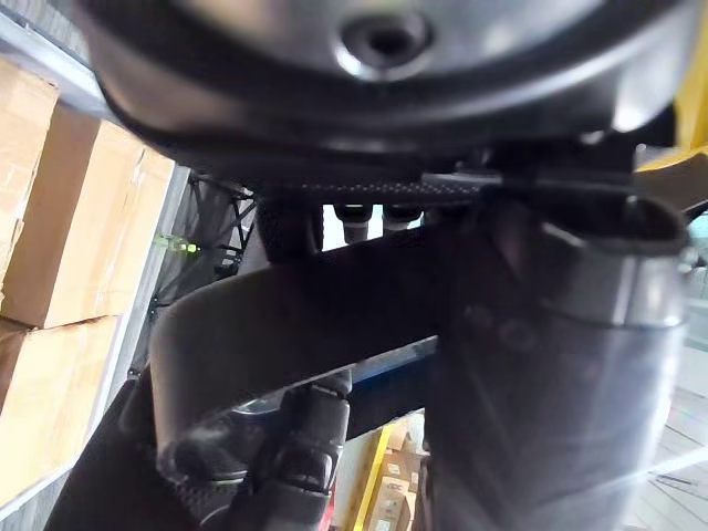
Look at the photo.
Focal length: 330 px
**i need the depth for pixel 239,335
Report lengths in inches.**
~3.2 inches

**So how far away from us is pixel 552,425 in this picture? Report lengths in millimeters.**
~51 millimeters

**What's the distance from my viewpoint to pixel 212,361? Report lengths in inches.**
~3.1 inches

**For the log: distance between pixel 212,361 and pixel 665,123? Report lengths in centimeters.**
~14.6 centimeters

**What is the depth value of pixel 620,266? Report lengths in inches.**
~1.6 inches

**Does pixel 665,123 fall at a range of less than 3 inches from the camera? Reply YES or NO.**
NO

